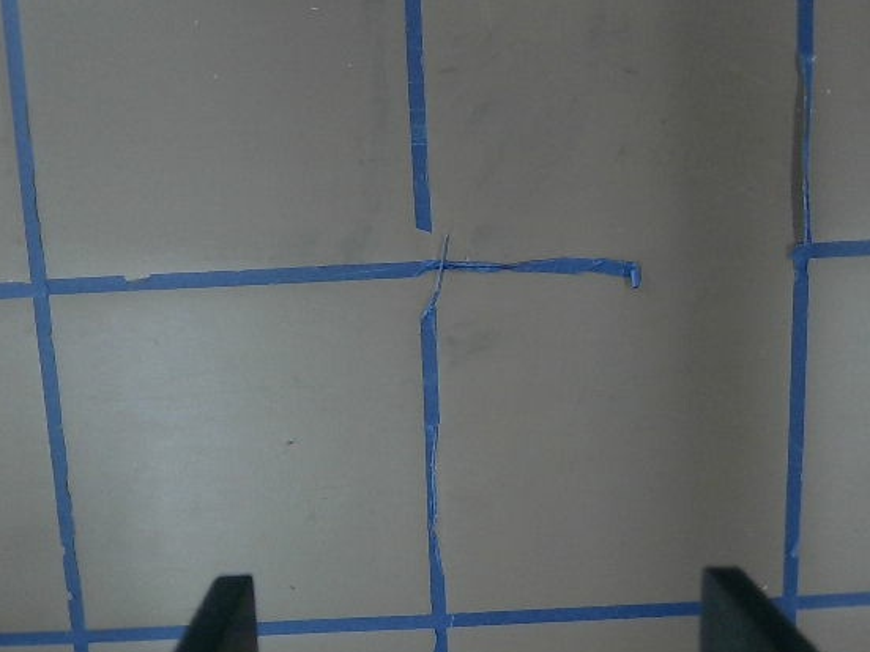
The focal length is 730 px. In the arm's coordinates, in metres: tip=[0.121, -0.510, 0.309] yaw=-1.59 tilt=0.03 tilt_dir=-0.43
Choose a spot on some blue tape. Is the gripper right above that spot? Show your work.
Blue tape: at (410, 11)
Where the gripper would land: (436, 377)
Gap right in the image: about -0.012 m
Gap up in the image: about 0.226 m
Image right, in the arm's axes = (cos(yaw), sin(yaw)) = (cos(-1.59), sin(-1.59)) = (-0.019, -1.000)
Image up, in the arm's axes = (-sin(yaw), cos(yaw)) = (1.000, -0.019)
Move = gap right * image right + gap up * image up = -0.012 * (-0.019, -1.000) + 0.226 * (1.000, -0.019) = (0.226, 0.008) m
Target = tip + move = (0.121, -0.510) + (0.226, 0.008) = (0.347, -0.502) m
Distance to move = sqrt(0.226^2 + 0.008^2) = 0.226 m
Lined up (within 0.02 m)? 0.226 >= 0.02, so no
